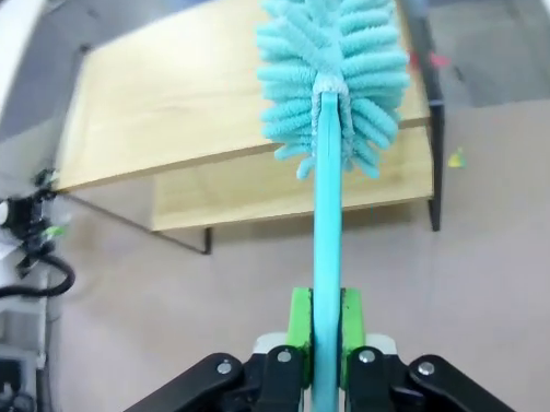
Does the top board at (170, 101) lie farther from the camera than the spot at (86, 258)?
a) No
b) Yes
a)
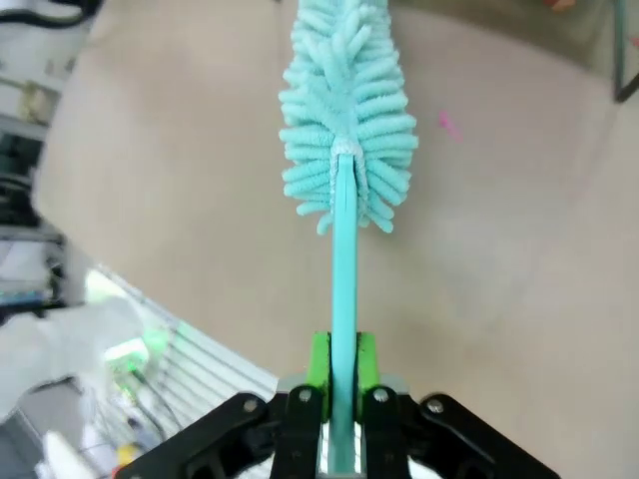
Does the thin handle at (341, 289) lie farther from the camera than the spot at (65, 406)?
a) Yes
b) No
b)
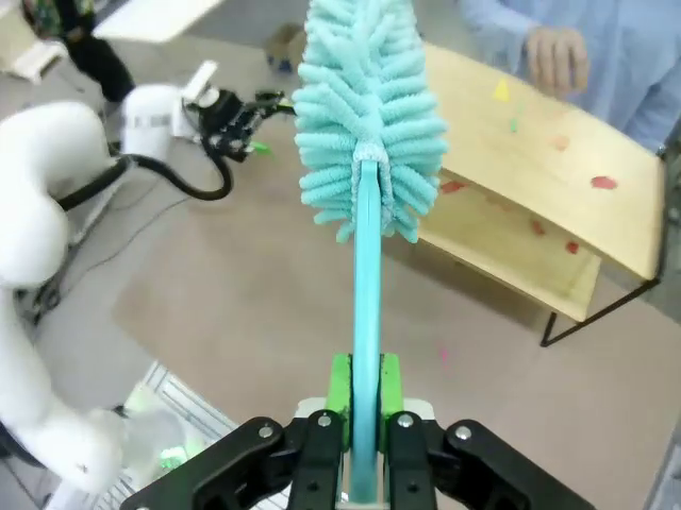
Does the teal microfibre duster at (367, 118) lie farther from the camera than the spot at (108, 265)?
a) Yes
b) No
b)
